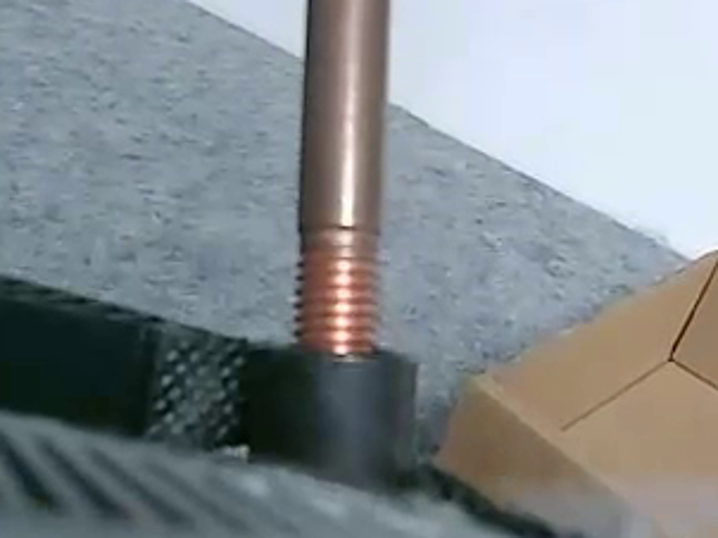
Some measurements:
Give the depth of the point at (179,163) relative to the camera. [inches] Roughly is fine. Tell me briefly.

17 in from the camera.

How much distance separates the camera from the point at (512,320) (inches)? Roughly is fine. Tell me briefly.

15 in, roughly.

Which would the camera see as farther away: the point at (536,177) or the point at (17,153)? Answer in a sentence.

The point at (536,177) is deeper.

Would you say the point at (707,486) sits under 31 in away from the camera? Yes or no?

Yes

how far away is the point at (155,365) from the camera in this shot
[inches] Roughly is fine. Answer in a sentence.

I'd say 5 in.

From the camera, how far is the point at (29,374) (inches)? Roughly is fine. Tell me briefly.

Somewhere near 5 in.

How far is the point at (707,486) located from the point at (179,163) (inches)? Roughly is fine. Tell me briefly.

roughly 9 in

